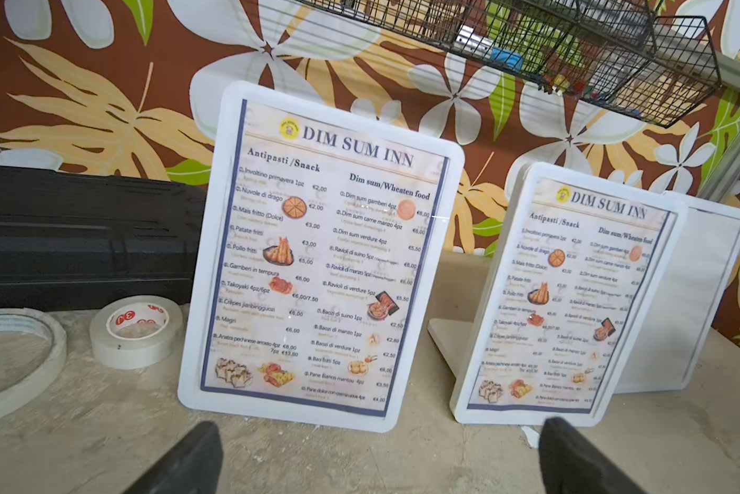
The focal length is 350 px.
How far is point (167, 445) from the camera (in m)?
0.238
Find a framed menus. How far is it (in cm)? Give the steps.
Position in the image: (331, 193)
Edge pixels: (298, 420), (345, 112)
Span in pixels = √((345 − 298)² + (420 − 112)²) = 312 px
Real span ≈ 22.0 cm
Depth = focal length × real span / span in pixels = 350 × 22.0 / 312 = 24.7 cm
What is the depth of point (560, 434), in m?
0.086
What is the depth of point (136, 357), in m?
0.275
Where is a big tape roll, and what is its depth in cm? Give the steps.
Position in the image: (138, 327)
Edge pixels: (131, 297), (143, 366)
Span in pixels = √((143 − 131)² + (366 − 297)²) = 70 px
Real span ≈ 6.1 cm
Depth = focal length × real span / span in pixels = 350 × 6.1 / 70 = 30.5 cm
